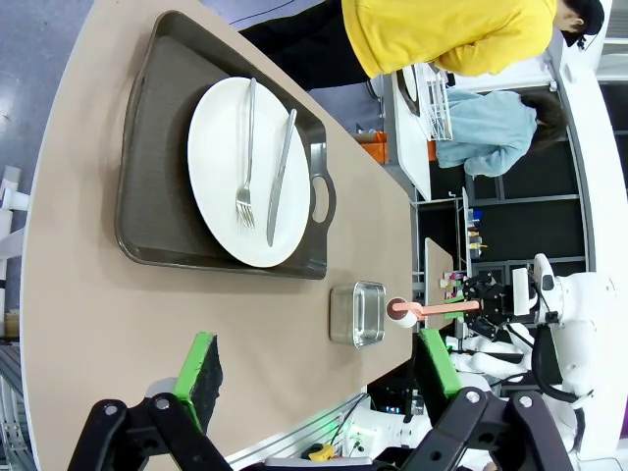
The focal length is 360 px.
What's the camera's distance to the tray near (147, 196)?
Approx. 33.0 cm
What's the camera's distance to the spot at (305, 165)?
Approx. 57.2 cm
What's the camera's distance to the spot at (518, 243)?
Approx. 413.8 cm
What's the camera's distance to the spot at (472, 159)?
Approx. 190.7 cm
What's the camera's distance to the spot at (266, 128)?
Approx. 49.3 cm
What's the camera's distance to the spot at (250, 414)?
Approx. 44.4 cm
